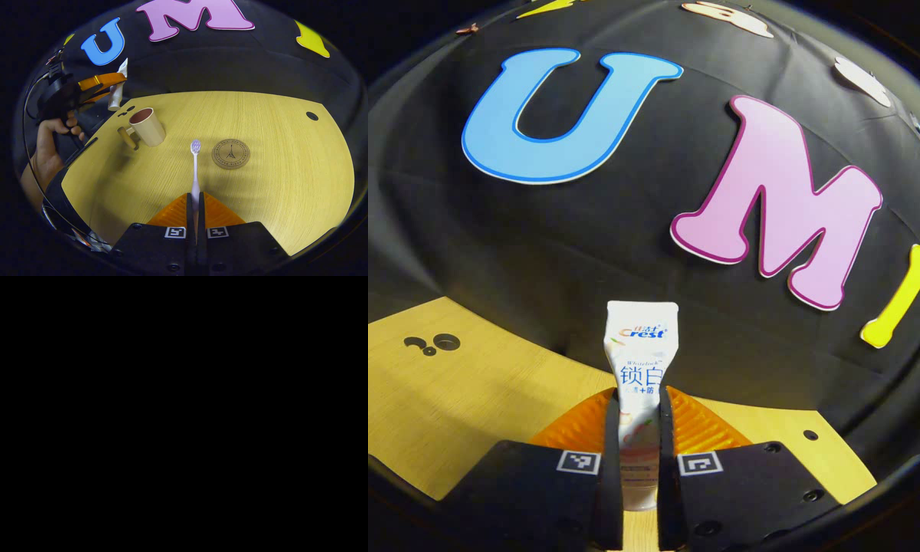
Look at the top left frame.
How far away from the viewer does the toothpaste tube seen at (116, 88) sit? Answer in millimeters. Number only. 200
What is the distance between the camera and the wooden table seen at (282, 191)? Answer in millimeters. Number only. 164
Answer this for the image: the round brown coaster seen at (231, 153) closer to the camera than the wooden handle seen at (127, 137)? Yes.
